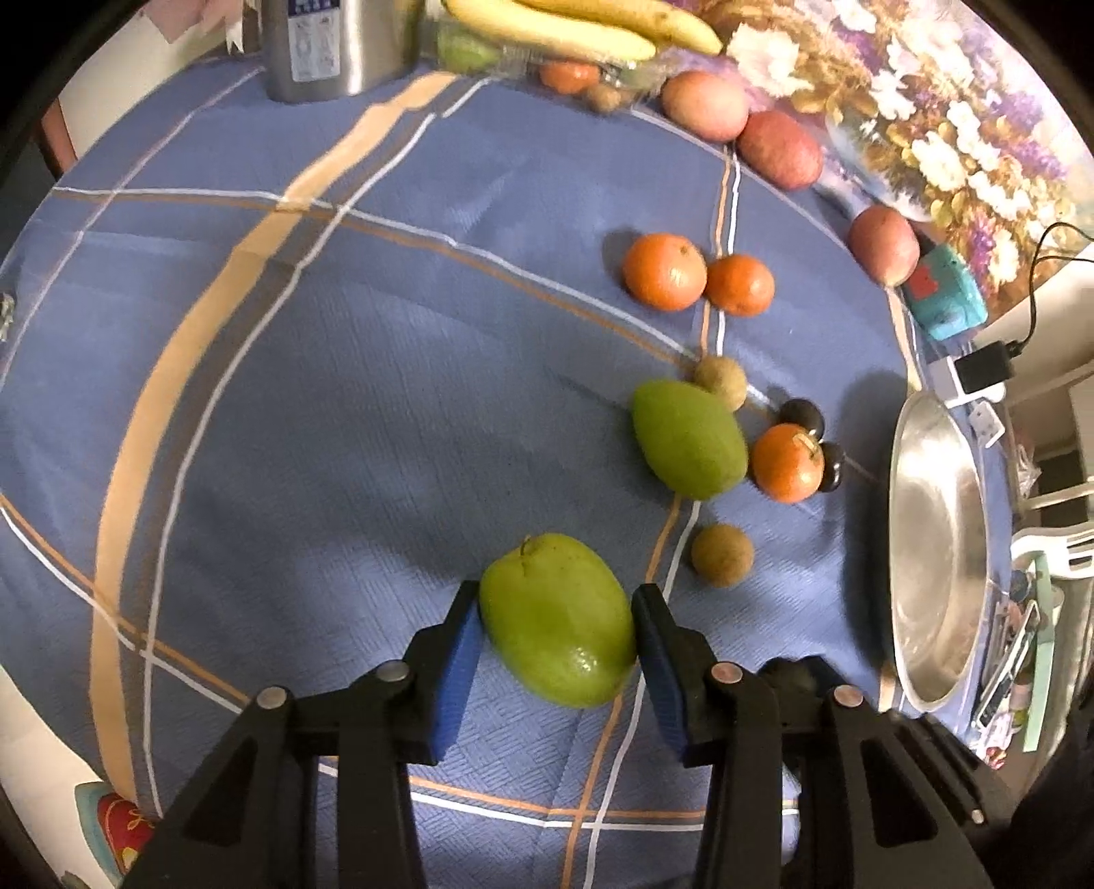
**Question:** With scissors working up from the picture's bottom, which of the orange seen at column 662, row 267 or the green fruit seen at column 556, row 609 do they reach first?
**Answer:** The green fruit

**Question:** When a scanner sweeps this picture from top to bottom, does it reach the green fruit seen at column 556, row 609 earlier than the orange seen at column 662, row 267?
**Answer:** No

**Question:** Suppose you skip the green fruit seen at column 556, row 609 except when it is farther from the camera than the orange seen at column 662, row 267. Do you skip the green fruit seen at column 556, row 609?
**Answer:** Yes

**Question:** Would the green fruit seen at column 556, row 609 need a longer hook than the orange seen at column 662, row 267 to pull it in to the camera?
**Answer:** No

